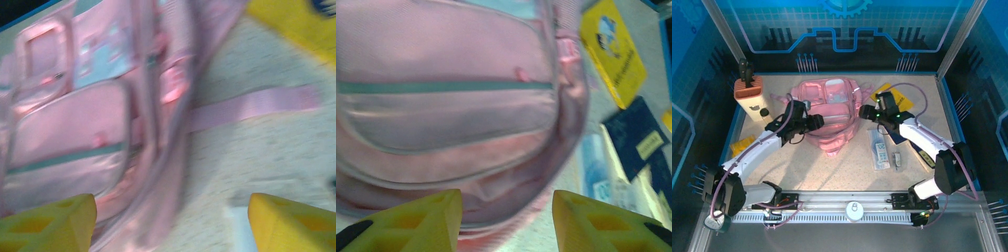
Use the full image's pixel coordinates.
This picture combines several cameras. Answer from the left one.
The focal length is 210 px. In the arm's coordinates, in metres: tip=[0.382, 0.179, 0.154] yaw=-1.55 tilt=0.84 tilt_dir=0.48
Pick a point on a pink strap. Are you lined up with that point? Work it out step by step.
Pink strap: at (252, 105)
Where the gripper would land if lowered vertically: (231, 192)
Gap right in the picture ≈ 0.031 m
Gap up in the picture ≈ 0.090 m
Picture right, in the arm's axes = (cos(yaw), sin(yaw)) = (cos(-1.55), sin(-1.55)) = (0.021, -1.000)
Picture up, in the arm's axes = (-sin(yaw), cos(yaw)) = (1.000, 0.021)
Move = gap right · picture right + gap up · picture up = 0.031 · (0.021, -1.000) + 0.090 · (1.000, 0.021) = (0.091, -0.029) m
Goal = tip + move = (0.382, 0.179) + (0.091, -0.029) = (0.473, 0.150) m
Length of the move = √(0.091² + (-0.029)²) = 0.096 m
Lined up (within 0.02 m)? 0.096 ≥ 0.02, so no
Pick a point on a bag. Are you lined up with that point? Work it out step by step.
Bag: at (79, 132)
Where the gripper would land if lowered vertically: (231, 192)
Gap right in the picture ≈ -0.168 m
Gap up in the picture ≈ 0.073 m
Picture right, in the arm's axes = (cos(yaw), sin(yaw)) = (cos(-1.55), sin(-1.55)) = (0.021, -1.000)
Picture up, in the arm's axes = (-sin(yaw), cos(yaw)) = (1.000, 0.021)
Move = gap right · picture right + gap up · picture up = -0.168 · (0.021, -1.000) + 0.073 · (1.000, 0.021) = (0.069, 0.170) m
Goal = tip + move = (0.382, 0.179) + (0.069, 0.170) = (0.451, 0.349) m
Length of the move = √(0.069² + 0.170²) = 0.183 m
Lined up (within 0.02 m)? 0.183 ≥ 0.02, so no
